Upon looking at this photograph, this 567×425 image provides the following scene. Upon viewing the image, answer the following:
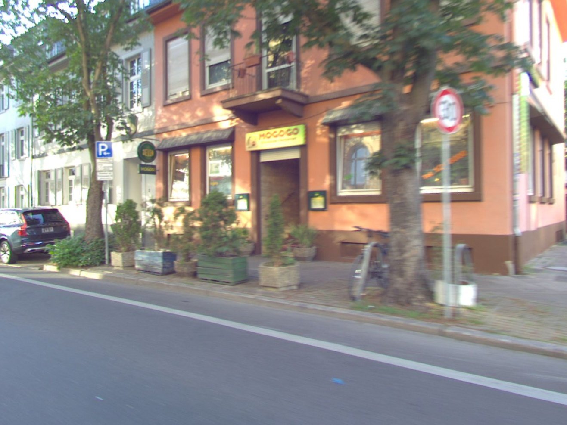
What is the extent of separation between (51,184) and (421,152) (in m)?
19.3

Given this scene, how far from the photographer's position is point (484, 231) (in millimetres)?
9069

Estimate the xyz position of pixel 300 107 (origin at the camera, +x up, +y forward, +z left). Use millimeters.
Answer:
(2736, 11521, -450)

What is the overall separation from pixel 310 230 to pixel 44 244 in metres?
8.54

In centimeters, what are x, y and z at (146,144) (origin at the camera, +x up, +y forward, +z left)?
(234, 1493, 490)

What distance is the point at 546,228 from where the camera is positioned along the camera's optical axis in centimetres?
1306

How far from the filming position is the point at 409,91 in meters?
6.43

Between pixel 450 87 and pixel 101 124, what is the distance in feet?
29.8

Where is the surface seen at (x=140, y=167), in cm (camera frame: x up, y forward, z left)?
(155, 1467, 504)

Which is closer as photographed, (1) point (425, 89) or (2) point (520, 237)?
(1) point (425, 89)

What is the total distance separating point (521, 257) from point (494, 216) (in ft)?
2.98

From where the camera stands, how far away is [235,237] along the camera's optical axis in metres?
8.63

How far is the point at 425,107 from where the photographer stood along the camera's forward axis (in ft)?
21.1

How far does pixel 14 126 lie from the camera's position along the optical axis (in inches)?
908

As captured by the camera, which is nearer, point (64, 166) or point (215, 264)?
point (215, 264)

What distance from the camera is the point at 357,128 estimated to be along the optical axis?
35.2 ft

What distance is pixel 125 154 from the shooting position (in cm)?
1651

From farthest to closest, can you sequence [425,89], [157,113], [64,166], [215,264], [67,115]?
[64,166] → [157,113] → [67,115] → [215,264] → [425,89]

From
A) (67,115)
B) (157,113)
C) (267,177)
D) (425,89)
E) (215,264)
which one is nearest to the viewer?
(425,89)

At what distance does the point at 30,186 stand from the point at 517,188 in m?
22.0

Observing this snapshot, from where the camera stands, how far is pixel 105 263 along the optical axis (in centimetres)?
1125

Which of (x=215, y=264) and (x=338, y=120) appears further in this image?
(x=338, y=120)

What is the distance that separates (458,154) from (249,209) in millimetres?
5870
